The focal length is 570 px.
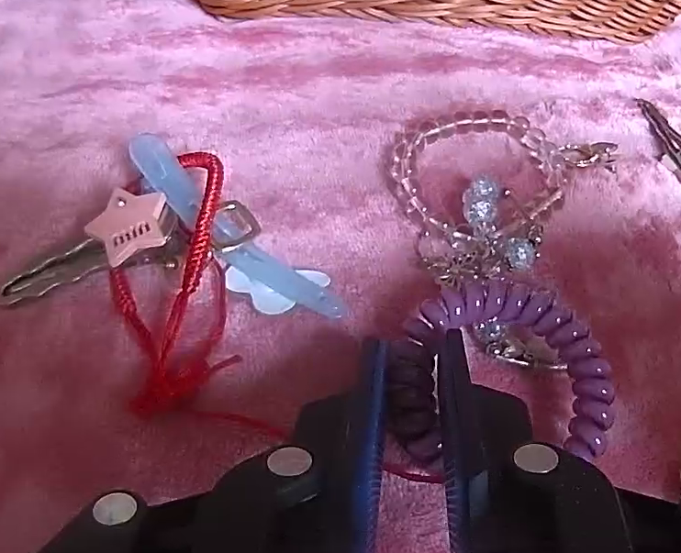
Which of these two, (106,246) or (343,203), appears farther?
(343,203)

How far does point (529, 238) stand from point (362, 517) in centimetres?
10.9

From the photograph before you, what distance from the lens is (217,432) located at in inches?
4.82

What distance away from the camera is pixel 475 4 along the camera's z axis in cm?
22.8

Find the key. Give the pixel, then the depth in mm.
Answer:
[48, 271], 140 mm

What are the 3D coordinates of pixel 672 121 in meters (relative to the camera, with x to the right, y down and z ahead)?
(0.148, -0.068, 0.215)

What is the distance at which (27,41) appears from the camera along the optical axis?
201 millimetres

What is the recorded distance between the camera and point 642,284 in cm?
15.8

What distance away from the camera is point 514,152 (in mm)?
188

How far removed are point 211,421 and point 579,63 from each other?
0.220m

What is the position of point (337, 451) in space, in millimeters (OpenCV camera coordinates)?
(-1, 28, 89)

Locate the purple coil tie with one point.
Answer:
(540,331)

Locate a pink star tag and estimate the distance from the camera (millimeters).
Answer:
[126, 226], 141 millimeters

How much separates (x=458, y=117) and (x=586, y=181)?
0.170 feet

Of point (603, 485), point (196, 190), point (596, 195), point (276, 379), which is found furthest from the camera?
point (596, 195)

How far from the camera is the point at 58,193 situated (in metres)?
0.157

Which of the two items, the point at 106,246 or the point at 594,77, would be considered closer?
the point at 106,246

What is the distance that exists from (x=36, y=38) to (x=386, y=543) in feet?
0.752

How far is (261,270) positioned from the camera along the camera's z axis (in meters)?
0.147

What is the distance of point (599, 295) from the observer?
6.10 inches
